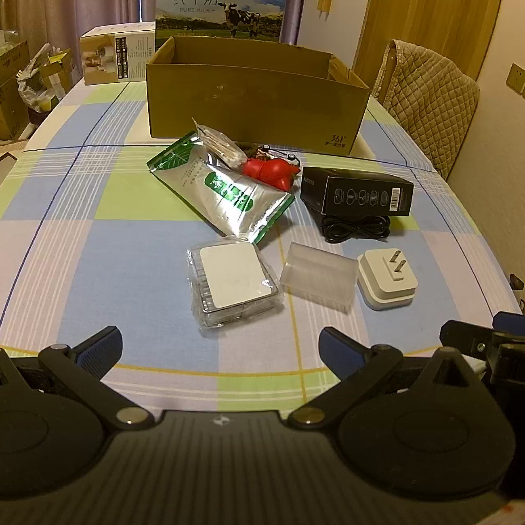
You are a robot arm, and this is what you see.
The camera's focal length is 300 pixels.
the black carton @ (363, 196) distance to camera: 30.5 cm
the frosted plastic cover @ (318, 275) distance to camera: 28.6 cm
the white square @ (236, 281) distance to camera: 25.0 cm
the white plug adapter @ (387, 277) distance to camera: 26.9 cm
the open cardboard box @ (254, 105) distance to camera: 39.5 cm
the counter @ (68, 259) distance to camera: 29.2 cm
